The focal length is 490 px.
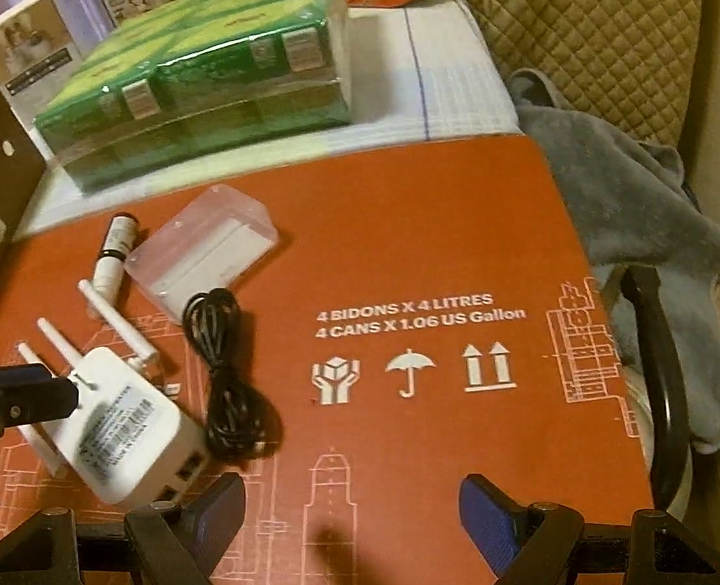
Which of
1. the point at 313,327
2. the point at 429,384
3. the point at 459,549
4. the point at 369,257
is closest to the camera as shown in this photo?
the point at 459,549

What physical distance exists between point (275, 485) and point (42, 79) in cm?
67.7

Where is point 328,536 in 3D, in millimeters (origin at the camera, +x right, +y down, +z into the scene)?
(-13, 102, 187)

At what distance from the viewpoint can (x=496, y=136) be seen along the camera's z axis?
34.1 cm

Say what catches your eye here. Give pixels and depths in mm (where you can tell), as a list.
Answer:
- coiled black cable (227, 372)
- grey cloth (634, 228): 560 mm

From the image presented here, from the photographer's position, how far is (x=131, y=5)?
561mm

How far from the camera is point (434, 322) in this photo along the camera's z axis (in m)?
0.247

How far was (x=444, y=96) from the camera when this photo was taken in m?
0.384

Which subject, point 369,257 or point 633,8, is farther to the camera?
point 633,8

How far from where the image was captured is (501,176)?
31.1 centimetres

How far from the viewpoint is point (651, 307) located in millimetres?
255

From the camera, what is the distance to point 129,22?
464mm

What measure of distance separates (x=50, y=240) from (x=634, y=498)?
1.558 feet

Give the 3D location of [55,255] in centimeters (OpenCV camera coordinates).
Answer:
(-26.4, -4.1, 36.6)

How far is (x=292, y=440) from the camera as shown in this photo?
21.9 cm

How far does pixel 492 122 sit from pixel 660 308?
18.4cm

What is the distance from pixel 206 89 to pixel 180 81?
0.073ft

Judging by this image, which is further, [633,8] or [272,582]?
[633,8]
